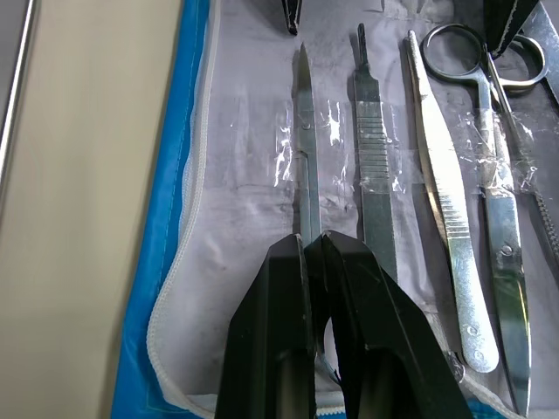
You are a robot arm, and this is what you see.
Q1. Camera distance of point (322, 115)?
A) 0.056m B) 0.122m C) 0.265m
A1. B

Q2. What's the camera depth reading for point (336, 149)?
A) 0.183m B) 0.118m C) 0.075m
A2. B

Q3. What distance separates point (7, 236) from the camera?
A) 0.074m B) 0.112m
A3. B

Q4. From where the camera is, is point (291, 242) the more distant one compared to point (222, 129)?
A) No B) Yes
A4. A

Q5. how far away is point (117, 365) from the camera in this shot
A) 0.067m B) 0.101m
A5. B

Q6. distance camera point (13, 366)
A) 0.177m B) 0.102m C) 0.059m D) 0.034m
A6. B

